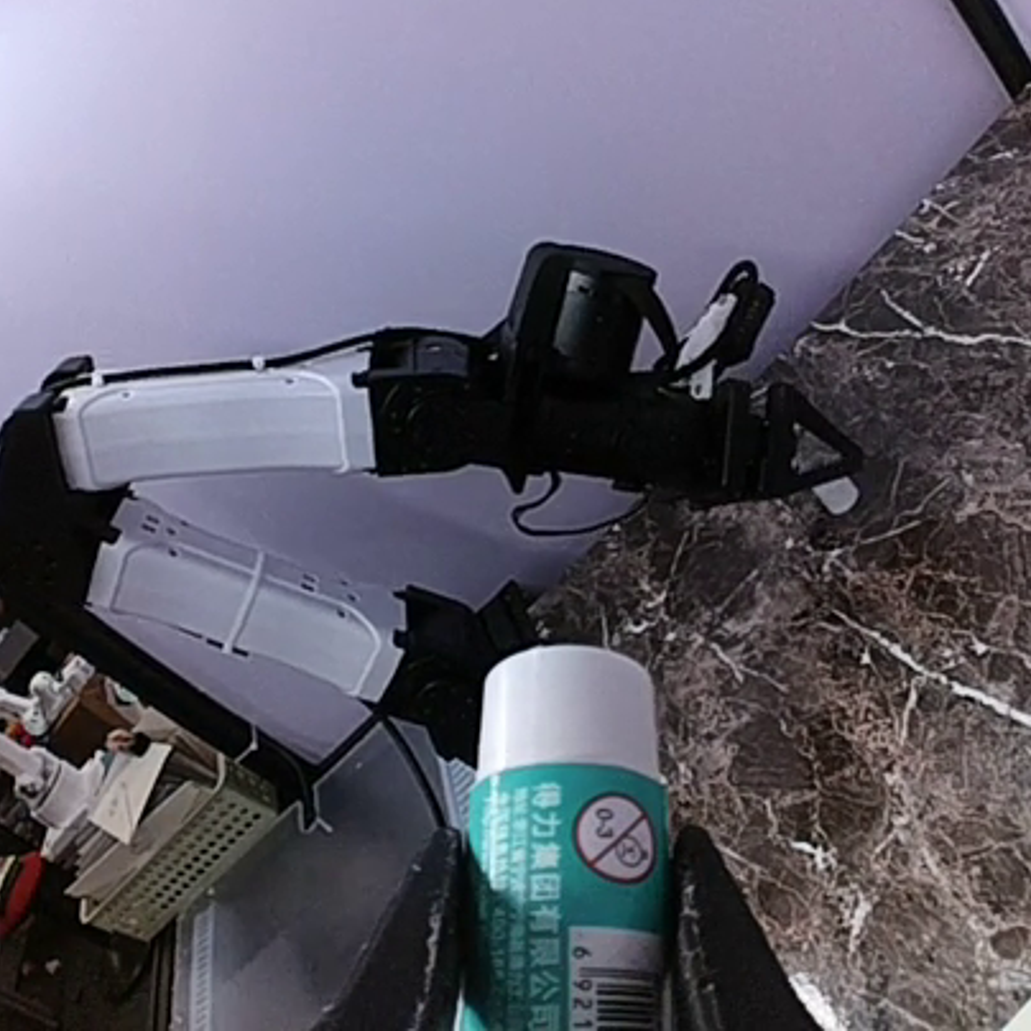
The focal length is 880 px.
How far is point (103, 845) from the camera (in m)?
0.74
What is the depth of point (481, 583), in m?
0.78
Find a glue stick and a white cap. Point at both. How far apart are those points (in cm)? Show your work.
Glue stick: pixel (567, 815), depth: about 8.4 cm
White cap: pixel (562, 705), depth: about 9.4 cm
Difference in the image plane: about 0.9 cm
Depth difference = 9.4 - 8.4 = 1.0 cm
Straight-line distance = sqrt(difference in the image plane^2 + depth difference^2) = sqrt(0.9^2 + 1.0^2) = 1.3 cm
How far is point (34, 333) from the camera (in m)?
0.62
